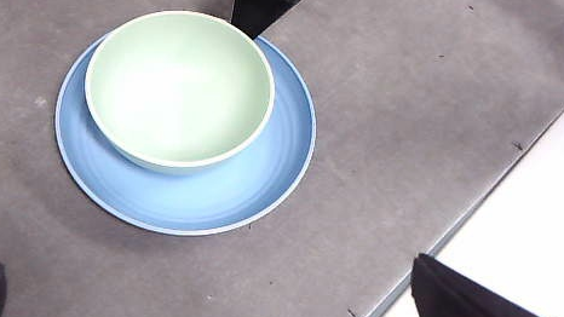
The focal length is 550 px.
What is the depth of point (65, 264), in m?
0.381
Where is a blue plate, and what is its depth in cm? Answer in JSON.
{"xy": [224, 197], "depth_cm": 40.9}
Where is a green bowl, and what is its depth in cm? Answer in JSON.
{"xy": [179, 86], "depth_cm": 45.2}
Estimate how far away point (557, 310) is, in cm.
39.5
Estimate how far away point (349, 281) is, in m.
0.392
